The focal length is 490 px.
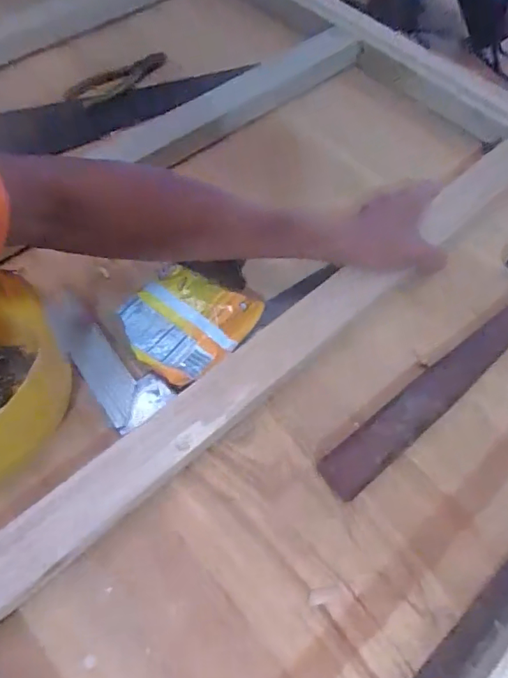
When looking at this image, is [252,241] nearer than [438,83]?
Yes

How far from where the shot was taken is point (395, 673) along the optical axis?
0.356 m

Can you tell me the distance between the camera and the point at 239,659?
35.7 centimetres

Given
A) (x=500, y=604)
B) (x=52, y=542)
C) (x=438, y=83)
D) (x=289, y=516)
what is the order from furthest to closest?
(x=438, y=83)
(x=289, y=516)
(x=52, y=542)
(x=500, y=604)

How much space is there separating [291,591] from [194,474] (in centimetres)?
11.9

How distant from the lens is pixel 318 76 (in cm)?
64.6

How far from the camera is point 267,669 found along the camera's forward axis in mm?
354

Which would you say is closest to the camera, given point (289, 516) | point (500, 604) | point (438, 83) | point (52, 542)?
point (500, 604)

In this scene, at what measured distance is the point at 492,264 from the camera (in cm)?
52.8

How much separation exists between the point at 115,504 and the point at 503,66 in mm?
1002

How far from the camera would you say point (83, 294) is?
19.83 inches

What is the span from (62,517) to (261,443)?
17.1 cm

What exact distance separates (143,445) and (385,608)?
224 mm

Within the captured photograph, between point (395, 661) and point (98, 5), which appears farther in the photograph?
point (98, 5)

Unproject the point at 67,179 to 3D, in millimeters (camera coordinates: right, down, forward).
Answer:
(-130, -110, 337)

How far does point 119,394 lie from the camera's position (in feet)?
1.461

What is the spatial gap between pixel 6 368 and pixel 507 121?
646 mm

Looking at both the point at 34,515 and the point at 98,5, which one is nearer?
the point at 34,515

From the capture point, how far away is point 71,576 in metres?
0.374

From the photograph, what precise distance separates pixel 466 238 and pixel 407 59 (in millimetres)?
291

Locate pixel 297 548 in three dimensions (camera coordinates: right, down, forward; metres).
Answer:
(0.034, 0.169, 0.396)

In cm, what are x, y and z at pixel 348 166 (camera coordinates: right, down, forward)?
(11.5, -21.3, 61.3)

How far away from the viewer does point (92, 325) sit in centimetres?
48.1
